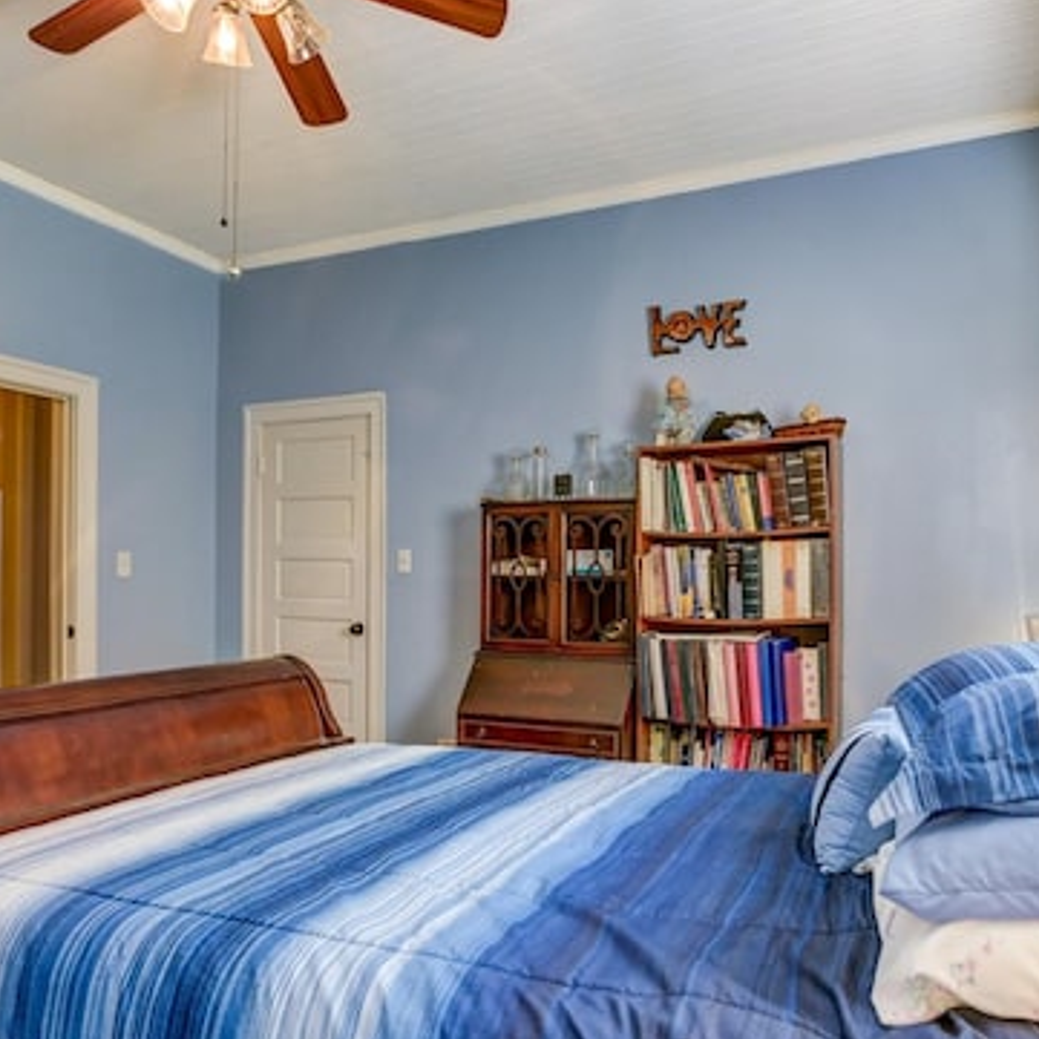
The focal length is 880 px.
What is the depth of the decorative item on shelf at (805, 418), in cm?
331.1
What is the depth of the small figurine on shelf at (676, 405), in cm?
352.3
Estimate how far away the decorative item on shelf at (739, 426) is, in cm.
336.9
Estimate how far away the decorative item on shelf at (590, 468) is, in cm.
381.9
